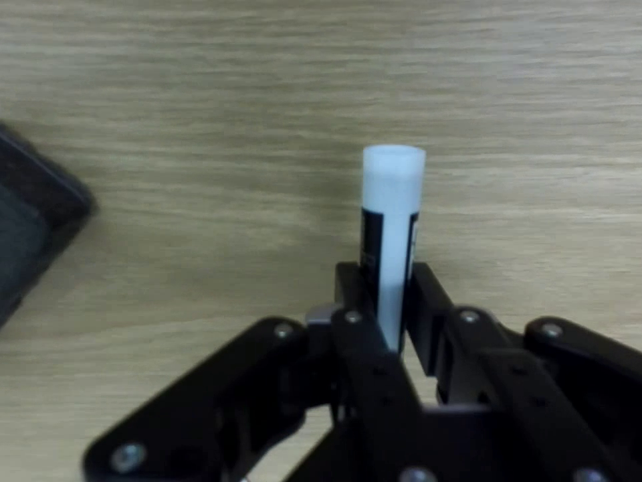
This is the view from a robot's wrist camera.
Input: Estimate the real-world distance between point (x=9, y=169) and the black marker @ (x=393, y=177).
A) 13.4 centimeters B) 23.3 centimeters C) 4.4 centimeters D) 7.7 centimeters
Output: A
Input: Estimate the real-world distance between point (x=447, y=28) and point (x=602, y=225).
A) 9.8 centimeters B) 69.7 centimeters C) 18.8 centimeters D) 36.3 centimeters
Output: A
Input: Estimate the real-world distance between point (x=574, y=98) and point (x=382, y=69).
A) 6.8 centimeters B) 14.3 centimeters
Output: A
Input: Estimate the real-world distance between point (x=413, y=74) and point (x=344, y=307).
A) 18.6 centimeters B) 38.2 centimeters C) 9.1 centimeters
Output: C
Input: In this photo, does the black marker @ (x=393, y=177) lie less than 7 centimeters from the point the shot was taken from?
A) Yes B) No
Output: B
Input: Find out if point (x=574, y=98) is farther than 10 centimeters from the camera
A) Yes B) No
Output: A
